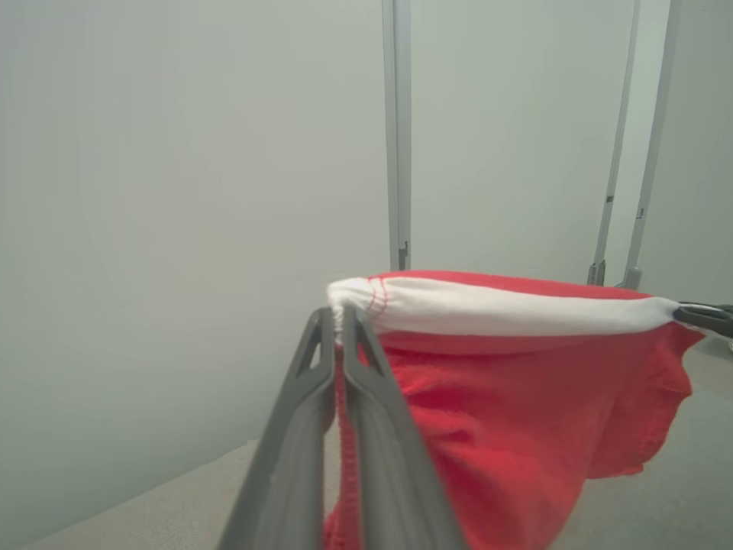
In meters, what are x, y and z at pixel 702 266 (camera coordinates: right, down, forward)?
(1.069, -0.028, 1.216)

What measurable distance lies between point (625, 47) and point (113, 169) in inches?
60.96

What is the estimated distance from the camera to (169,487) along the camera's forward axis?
42.8 cm

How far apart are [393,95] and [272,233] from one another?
39.0 cm

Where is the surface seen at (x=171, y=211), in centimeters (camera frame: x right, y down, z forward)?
(-32.2, -10.4, 60.5)

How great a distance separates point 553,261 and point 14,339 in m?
1.455

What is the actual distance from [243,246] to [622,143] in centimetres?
139.3

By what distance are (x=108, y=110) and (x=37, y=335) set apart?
357mm

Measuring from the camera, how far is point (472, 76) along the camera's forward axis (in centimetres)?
91.8

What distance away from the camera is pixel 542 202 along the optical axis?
1222 mm

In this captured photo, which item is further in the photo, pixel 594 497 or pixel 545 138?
pixel 545 138

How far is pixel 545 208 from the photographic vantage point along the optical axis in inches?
48.85

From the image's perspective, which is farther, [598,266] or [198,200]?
[598,266]

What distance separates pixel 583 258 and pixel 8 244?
164.9 cm

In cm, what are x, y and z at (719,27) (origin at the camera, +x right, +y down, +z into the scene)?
(95.9, -67.5, 103.2)

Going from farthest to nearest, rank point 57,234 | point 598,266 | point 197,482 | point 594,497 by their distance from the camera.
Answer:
point 598,266 > point 57,234 > point 197,482 > point 594,497

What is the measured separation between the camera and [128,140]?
54.4cm

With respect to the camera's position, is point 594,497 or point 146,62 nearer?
point 594,497

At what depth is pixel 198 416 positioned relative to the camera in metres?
0.715

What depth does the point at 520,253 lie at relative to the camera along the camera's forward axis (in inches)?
47.97

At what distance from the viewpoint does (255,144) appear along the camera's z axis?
66.0 cm

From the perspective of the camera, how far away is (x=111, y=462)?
0.635 metres

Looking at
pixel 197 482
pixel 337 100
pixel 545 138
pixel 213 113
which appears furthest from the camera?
pixel 545 138
